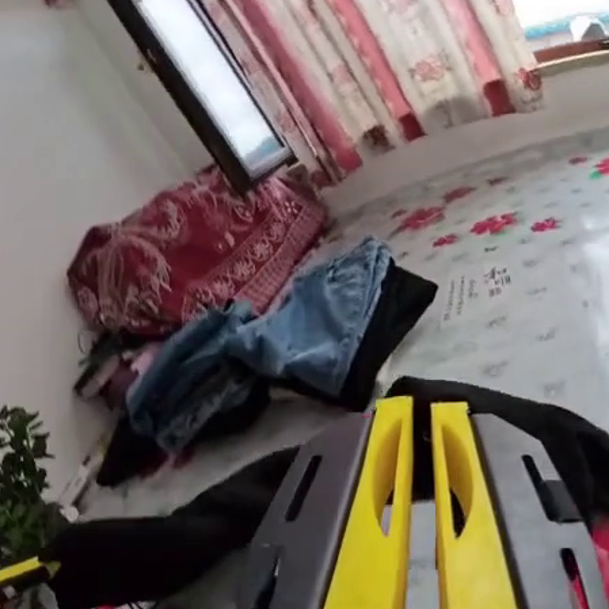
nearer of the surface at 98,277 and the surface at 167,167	surface at 98,277
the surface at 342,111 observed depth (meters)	1.77
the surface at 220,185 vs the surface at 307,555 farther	surface at 220,185
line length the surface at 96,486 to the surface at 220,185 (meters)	1.37
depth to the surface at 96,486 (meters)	1.29
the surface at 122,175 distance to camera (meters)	2.02
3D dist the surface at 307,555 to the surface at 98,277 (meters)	1.73
